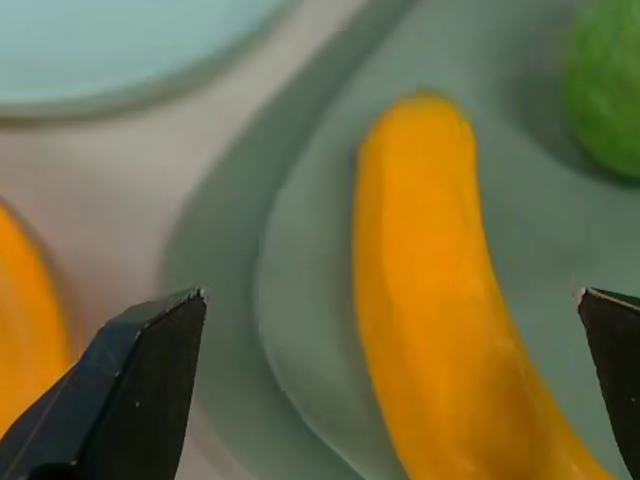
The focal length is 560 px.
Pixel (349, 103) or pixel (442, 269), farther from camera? pixel (349, 103)
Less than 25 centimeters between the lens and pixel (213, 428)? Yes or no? yes
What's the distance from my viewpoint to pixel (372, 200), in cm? 14.1 centimeters
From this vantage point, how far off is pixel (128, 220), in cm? 16.7 centimeters
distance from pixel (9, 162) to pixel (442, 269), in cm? 13.7 centimeters
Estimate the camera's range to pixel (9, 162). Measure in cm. 17.7 centimeters
